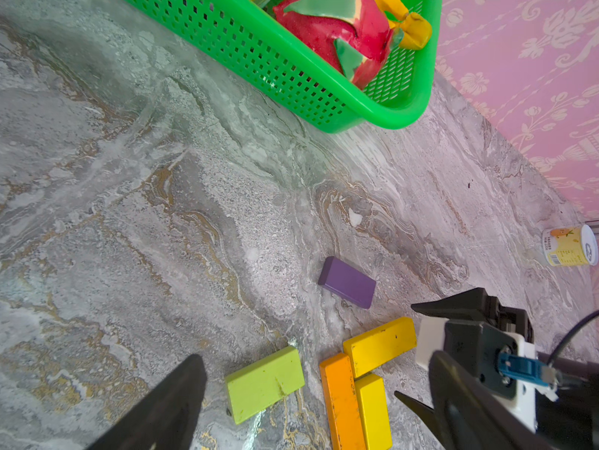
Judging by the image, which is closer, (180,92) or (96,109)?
(96,109)

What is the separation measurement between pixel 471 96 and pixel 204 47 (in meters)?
0.47

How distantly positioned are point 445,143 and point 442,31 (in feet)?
0.52

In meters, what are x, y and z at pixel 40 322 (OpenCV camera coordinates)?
(-0.160, 0.056, 0.169)

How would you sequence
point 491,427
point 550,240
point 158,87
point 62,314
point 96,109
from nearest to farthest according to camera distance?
point 491,427
point 62,314
point 96,109
point 158,87
point 550,240

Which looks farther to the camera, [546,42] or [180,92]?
[546,42]

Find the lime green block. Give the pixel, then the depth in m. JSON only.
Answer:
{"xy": [265, 383], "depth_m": 0.205}

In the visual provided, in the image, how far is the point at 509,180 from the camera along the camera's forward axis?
0.47 meters

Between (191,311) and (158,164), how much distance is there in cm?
11.3

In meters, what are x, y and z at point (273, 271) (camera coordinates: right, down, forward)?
(-0.024, 0.040, 0.238)

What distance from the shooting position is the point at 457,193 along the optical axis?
0.39 m

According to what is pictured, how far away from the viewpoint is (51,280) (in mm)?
174

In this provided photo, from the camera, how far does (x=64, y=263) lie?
178 millimetres

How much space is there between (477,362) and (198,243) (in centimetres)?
20.8

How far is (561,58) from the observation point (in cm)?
34.7

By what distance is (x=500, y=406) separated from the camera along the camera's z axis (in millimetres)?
65

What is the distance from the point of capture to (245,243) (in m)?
0.23

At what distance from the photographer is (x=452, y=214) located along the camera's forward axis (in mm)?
374
